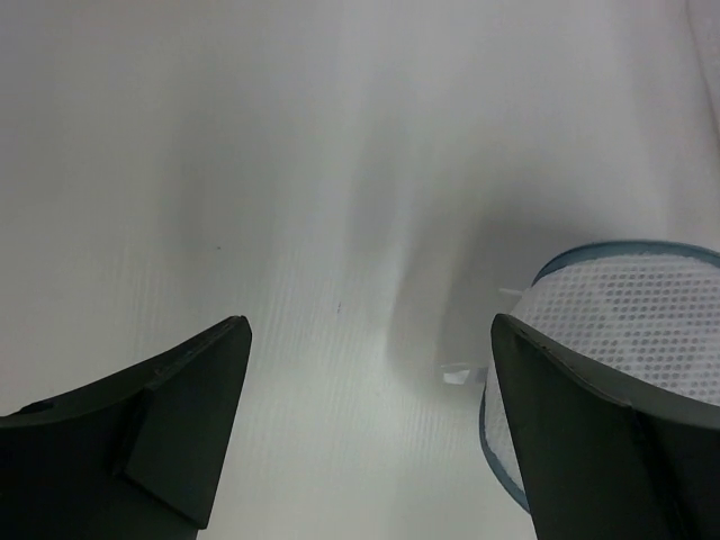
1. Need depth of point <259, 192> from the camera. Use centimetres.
28.3 cm
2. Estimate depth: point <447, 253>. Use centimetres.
31.2 cm
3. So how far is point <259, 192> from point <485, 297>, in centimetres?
17.5 cm
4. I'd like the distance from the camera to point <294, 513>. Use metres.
0.303 m
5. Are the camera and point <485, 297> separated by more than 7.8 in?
yep
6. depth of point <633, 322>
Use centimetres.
22.0 cm
